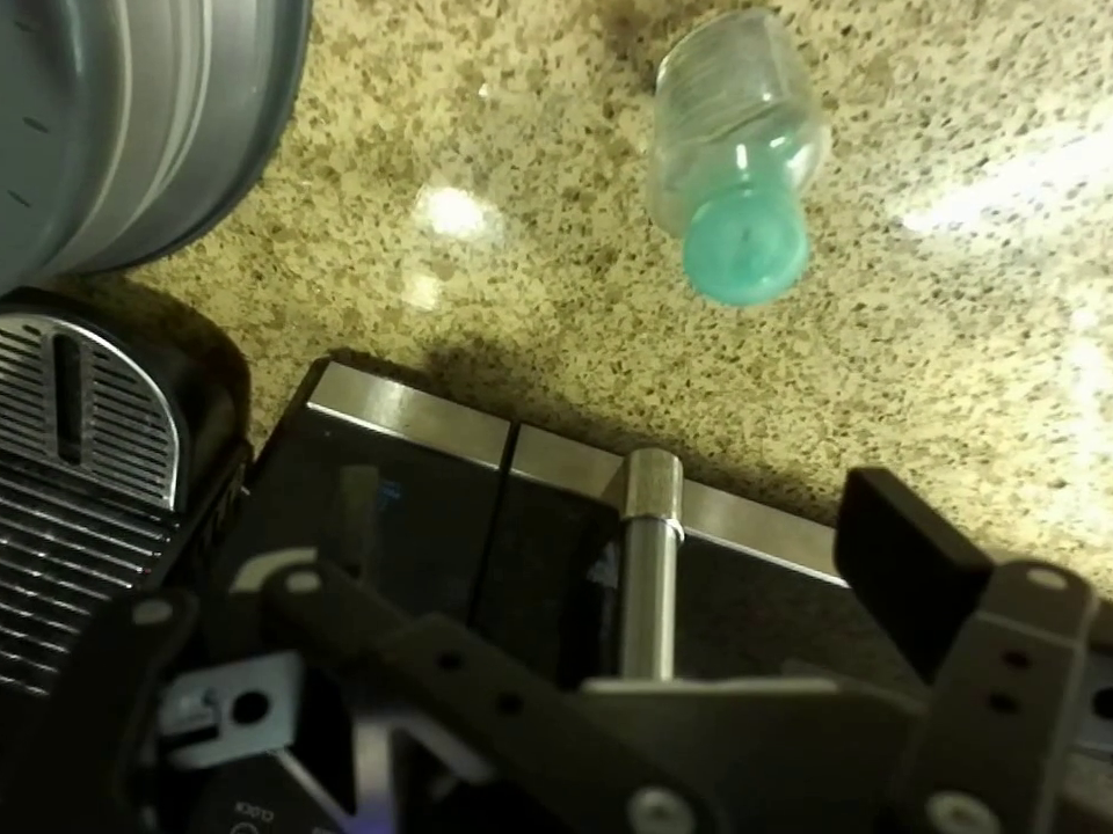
The breadth of the green cap near 747,247 is about 2 centimetres.
From the lens, the green cap near 747,247 is about 16 centimetres away.
